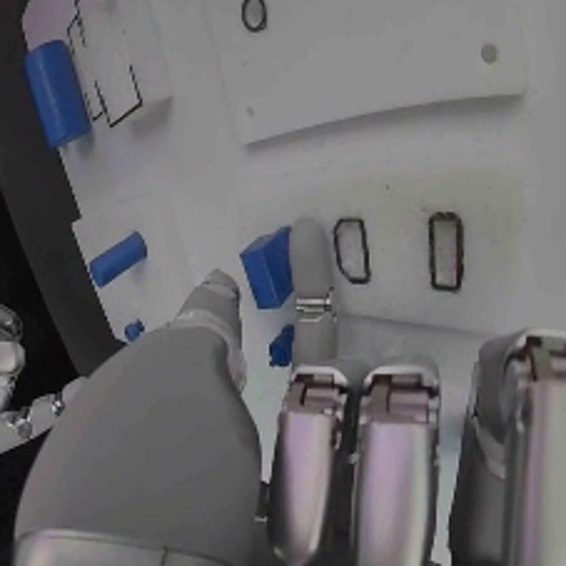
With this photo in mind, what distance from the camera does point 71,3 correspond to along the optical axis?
0.615 ft

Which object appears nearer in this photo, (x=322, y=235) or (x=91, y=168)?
(x=322, y=235)

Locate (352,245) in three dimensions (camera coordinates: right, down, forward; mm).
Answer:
(29, -13, 140)

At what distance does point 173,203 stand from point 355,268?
120 millimetres

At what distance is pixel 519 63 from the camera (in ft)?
0.27

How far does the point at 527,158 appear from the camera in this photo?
9.7cm

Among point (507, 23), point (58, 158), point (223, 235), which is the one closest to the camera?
point (507, 23)

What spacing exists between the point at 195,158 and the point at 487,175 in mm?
143

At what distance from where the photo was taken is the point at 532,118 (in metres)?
0.09

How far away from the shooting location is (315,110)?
0.13 metres

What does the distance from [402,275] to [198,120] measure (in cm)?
11.8

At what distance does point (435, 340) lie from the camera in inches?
5.58

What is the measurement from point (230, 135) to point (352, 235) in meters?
0.07

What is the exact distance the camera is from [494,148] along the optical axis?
0.10 meters

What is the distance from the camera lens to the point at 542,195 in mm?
98

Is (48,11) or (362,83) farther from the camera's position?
(48,11)

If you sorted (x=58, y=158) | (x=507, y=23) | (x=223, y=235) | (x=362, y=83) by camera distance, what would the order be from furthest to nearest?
(x=58, y=158), (x=223, y=235), (x=362, y=83), (x=507, y=23)

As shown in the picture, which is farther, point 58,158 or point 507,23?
point 58,158

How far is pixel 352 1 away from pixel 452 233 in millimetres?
72

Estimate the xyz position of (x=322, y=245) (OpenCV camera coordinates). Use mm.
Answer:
(16, -12, 138)

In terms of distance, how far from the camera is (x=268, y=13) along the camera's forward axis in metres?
0.12

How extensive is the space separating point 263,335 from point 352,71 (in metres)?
0.13

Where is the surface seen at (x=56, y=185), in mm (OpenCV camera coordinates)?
(-242, -90, 313)
